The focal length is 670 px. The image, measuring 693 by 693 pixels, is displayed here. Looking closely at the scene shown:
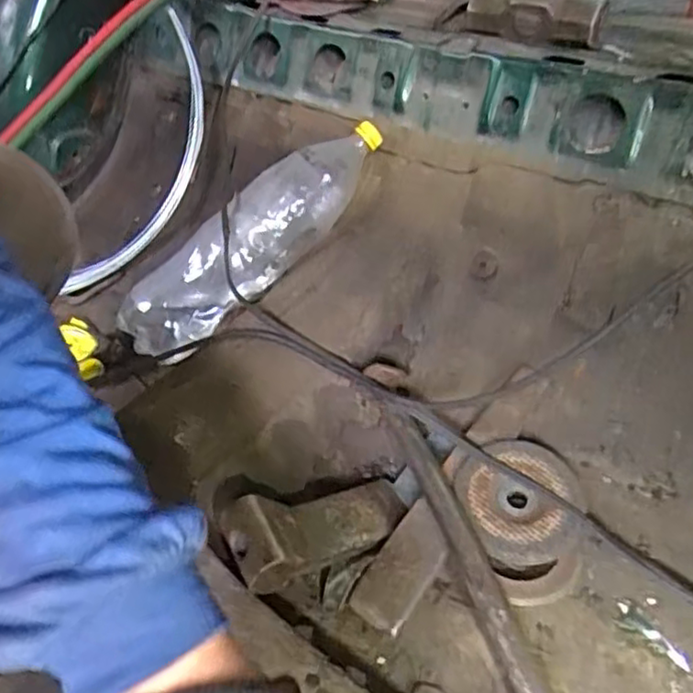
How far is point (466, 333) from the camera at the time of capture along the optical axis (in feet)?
2.127

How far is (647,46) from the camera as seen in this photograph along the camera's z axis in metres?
0.615

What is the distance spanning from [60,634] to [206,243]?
0.497 metres

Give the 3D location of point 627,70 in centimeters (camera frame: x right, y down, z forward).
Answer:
(23.9, -23.6, 57.2)

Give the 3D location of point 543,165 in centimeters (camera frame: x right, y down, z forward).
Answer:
(18.1, -16.8, 62.1)

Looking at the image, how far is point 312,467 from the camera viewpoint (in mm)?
594

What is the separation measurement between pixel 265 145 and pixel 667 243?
1.575 feet

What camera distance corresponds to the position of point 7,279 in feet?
0.987

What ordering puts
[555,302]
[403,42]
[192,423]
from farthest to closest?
[403,42] → [555,302] → [192,423]

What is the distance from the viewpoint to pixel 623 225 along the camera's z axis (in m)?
0.593

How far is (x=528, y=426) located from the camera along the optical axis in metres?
0.591

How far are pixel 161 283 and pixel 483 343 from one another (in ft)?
1.119

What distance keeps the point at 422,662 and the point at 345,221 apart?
0.422 metres

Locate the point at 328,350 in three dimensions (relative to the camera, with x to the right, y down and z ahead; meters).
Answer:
(-0.017, 0.003, 0.619)

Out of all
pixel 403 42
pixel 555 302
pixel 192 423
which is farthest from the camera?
pixel 403 42

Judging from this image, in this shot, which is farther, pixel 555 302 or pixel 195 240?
pixel 195 240

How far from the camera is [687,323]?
572 millimetres

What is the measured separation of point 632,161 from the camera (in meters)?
0.583

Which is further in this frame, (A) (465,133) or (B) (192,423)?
(A) (465,133)

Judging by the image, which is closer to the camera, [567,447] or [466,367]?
[567,447]

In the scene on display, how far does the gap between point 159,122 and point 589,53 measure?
615 millimetres

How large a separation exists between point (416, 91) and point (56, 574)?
1.943 feet

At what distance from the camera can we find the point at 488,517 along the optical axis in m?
0.542
